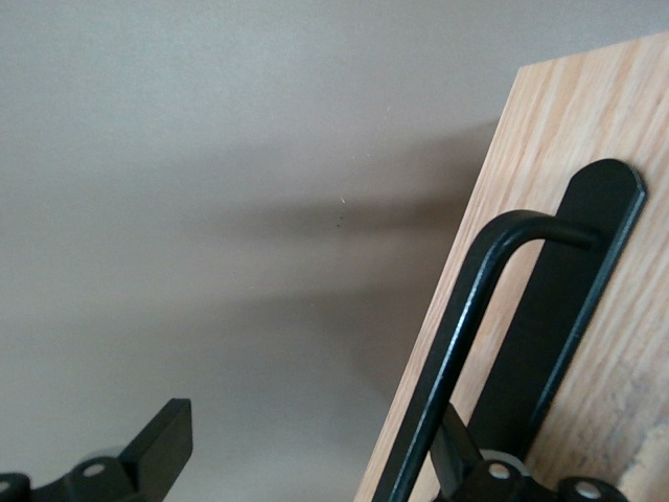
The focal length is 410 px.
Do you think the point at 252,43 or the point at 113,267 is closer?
the point at 252,43

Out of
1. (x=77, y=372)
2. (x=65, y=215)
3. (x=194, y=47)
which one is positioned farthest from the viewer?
(x=77, y=372)

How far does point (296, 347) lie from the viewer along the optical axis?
40.7cm

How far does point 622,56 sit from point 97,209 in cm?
36.4

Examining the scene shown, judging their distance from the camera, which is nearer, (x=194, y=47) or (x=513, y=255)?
(x=513, y=255)

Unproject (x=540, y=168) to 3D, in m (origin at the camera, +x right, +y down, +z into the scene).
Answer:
(0.086, -0.037, 0.170)

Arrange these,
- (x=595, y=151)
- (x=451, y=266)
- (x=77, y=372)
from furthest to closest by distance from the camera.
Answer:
(x=77, y=372), (x=451, y=266), (x=595, y=151)

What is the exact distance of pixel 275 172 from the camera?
351 mm

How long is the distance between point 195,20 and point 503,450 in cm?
34.5

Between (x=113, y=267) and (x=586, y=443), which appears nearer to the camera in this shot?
(x=586, y=443)

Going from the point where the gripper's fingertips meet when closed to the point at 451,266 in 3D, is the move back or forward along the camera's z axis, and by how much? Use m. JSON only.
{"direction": "forward", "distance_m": 0.057}

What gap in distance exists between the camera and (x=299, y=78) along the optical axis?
1.088 ft

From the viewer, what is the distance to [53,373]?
1.245ft

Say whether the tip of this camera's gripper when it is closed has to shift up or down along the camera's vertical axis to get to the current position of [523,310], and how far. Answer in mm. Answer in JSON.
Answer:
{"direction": "up", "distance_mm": 32}

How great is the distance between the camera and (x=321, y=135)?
1.139ft

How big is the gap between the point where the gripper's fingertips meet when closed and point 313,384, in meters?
0.272

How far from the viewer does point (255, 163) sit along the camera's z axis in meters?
0.347

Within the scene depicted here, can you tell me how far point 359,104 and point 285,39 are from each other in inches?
3.03

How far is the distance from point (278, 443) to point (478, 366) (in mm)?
336

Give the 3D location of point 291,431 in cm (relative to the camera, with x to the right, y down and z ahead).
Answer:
(-5.0, 18.9, 43.8)

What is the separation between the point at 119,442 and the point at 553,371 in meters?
0.432

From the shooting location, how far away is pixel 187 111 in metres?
0.328

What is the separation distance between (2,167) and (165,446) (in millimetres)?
317

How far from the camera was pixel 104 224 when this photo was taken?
1.133 feet

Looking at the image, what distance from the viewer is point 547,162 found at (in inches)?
6.57

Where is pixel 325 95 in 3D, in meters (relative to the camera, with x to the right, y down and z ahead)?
(-0.010, -0.135, 0.338)

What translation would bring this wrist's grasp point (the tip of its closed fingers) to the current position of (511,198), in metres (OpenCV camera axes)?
(0.091, -0.079, 0.020)
